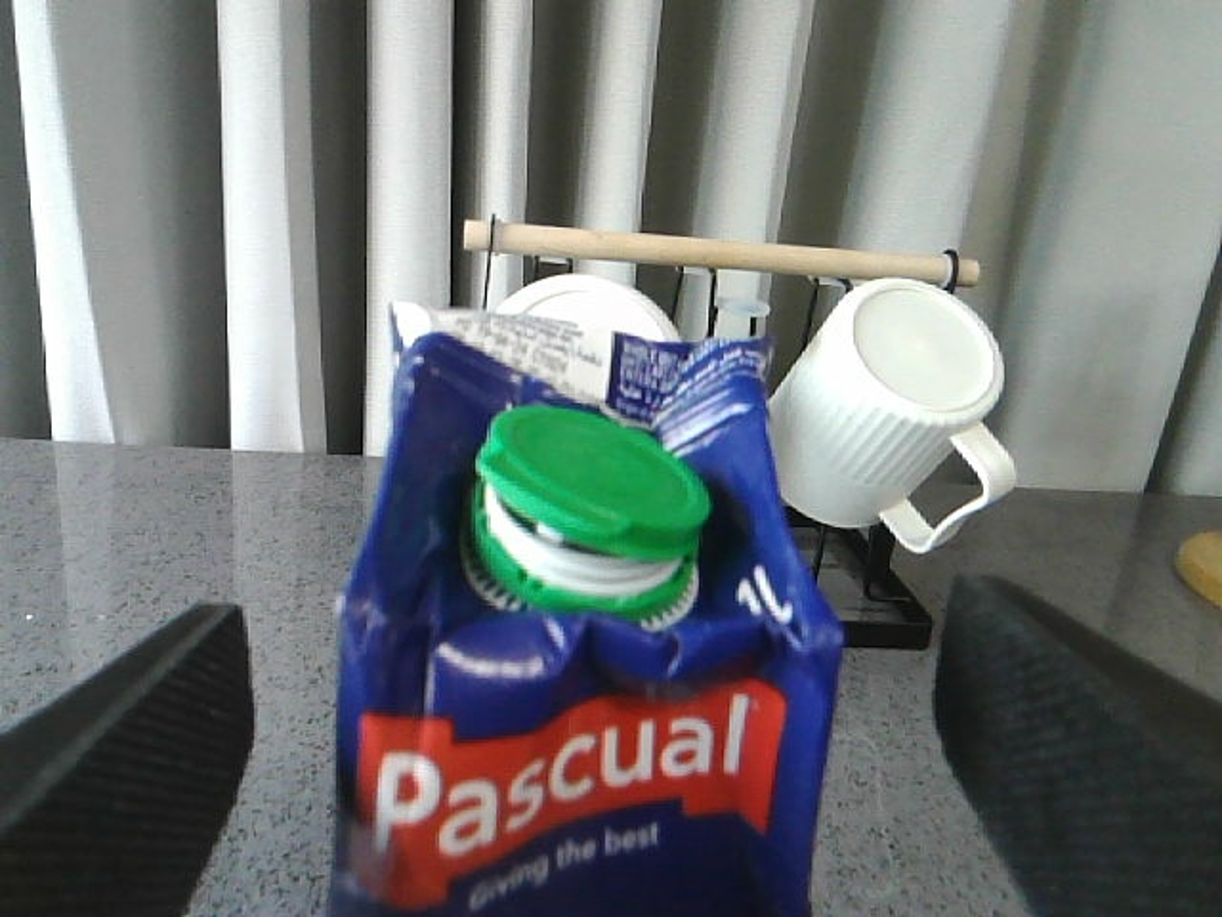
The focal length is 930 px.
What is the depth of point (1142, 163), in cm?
59.3
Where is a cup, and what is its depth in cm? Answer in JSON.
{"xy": [892, 386], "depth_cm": 37.4}
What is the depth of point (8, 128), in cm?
55.1
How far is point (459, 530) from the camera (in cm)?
11.7
